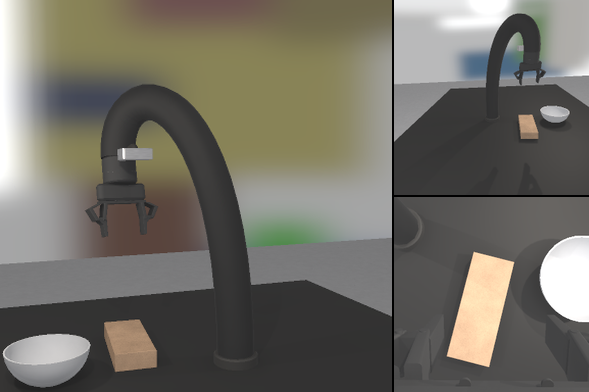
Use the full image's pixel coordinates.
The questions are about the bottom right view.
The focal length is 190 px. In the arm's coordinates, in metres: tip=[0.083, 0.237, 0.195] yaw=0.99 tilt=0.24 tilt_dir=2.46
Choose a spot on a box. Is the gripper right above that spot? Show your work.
Box: pixel (480, 310)
Spot straight below the gripper: (484, 305)
Gap right in the image ≈ -0.008 m
Gap up in the image ≈ -0.009 m
Image right, in the arm's axes = (cos(yaw), sin(yaw)) = (cos(0.99), sin(0.99)) = (0.549, 0.836)
Image up, in the arm's axes = (-sin(yaw), cos(yaw)) = (-0.836, 0.549)
Move = gap right × image right + gap up × image up = -0.008 × (0.549, 0.836) + (-0.009) × (-0.836, 0.549) = (0.003, -0.012) m
New position = tip + move = (0.083, 0.237) + (0.003, -0.012) = (0.086, 0.225) m
Distance to move = √(0.003² + (-0.012)²) = 0.012 m
Lined up (within 0.02 m)? 0.012 < 0.02, so yes
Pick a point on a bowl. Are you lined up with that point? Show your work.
Bowl: pixel (583, 278)
Spot straight below the gripper: (484, 305)
Gap right in the image ≈ 0.210 m
Gap up in the image ≈ 0.053 m
Image right, in the arm's axes = (cos(yaw), sin(yaw)) = (cos(0.99), sin(0.99)) = (0.549, 0.836)
Image up, in the arm's axes = (-sin(yaw), cos(yaw)) = (-0.836, 0.549)
Move = gap right × image right + gap up × image up = 0.210 × (0.549, 0.836) + 0.053 × (-0.836, 0.549) = (0.071, 0.205) m
New position = tip + move = (0.083, 0.237) + (0.071, 0.205) = (0.154, 0.442) m
Distance to move = √(0.071² + 0.205²) = 0.217 m
Lined up (within 0.02 m)? 0.217 ≥ 0.02, so no
